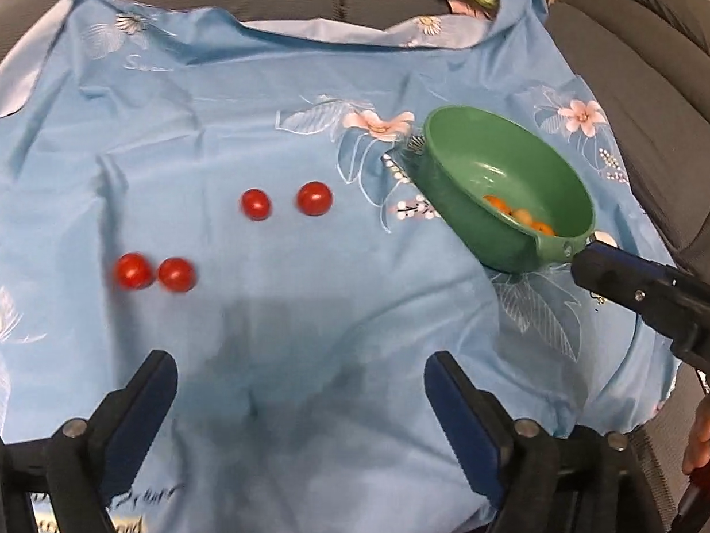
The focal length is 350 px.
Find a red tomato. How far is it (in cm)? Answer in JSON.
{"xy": [315, 197], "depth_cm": 31.0}
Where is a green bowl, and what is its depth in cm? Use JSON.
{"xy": [477, 153], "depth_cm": 38.7}
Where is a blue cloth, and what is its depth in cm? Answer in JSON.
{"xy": [298, 470], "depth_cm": 17.8}
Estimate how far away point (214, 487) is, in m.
0.161
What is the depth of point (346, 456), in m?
0.184
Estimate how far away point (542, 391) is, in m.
0.222
